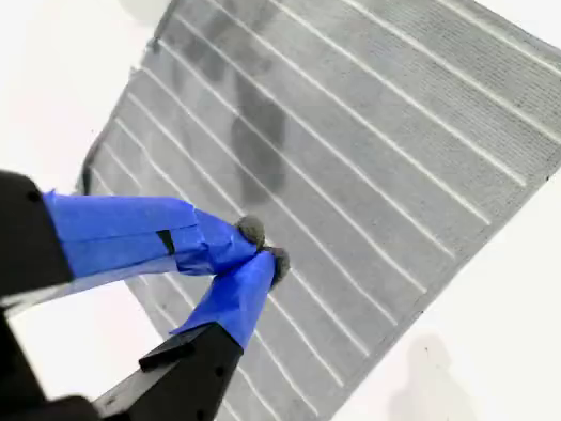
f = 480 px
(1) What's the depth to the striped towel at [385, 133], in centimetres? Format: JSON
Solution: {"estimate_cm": 28.0}
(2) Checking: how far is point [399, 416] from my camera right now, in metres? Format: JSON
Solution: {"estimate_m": 0.261}
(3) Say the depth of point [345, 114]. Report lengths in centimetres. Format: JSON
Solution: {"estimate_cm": 29.5}
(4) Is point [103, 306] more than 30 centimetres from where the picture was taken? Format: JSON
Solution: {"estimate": true}
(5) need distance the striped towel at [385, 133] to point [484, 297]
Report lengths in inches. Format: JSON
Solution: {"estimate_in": 4.2}
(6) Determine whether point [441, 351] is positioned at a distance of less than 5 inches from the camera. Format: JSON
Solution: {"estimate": false}
